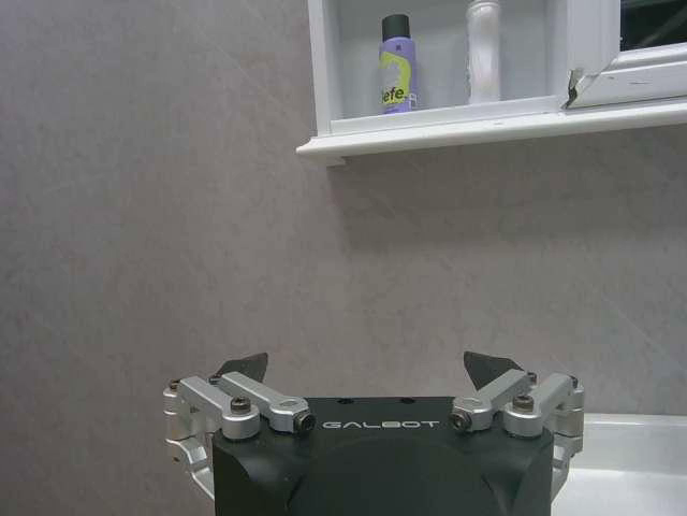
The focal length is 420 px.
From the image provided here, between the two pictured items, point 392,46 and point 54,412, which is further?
point 54,412

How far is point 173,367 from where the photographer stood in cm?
70.2

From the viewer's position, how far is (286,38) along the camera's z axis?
0.589 m

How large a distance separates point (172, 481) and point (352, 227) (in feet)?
1.809

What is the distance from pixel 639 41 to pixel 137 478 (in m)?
0.977

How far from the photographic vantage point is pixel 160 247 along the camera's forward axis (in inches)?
26.63

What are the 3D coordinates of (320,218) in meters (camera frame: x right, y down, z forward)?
(-0.033, -0.063, 0.614)

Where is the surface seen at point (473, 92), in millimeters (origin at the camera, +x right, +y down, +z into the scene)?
(152, -196, 487)

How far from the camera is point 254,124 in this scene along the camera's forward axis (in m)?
0.616

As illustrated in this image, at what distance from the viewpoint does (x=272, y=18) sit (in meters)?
0.589

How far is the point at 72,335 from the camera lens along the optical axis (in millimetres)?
737

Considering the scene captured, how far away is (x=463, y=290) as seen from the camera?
1.915 feet

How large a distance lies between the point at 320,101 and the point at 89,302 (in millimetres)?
533

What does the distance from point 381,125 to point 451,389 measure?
384mm

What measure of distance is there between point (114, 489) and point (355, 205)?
26.82 inches

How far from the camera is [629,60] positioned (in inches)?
16.14

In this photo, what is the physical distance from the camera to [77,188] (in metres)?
0.696

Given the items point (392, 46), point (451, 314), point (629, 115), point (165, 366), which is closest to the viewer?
point (629, 115)

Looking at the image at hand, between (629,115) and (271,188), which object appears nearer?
(629,115)

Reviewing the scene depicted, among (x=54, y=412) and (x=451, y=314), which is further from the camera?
(x=54, y=412)

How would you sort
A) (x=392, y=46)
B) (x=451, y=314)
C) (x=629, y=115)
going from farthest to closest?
1. (x=451, y=314)
2. (x=392, y=46)
3. (x=629, y=115)

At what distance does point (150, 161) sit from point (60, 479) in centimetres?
62.5

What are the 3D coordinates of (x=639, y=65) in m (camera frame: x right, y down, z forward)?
(0.290, -0.192, 0.407)
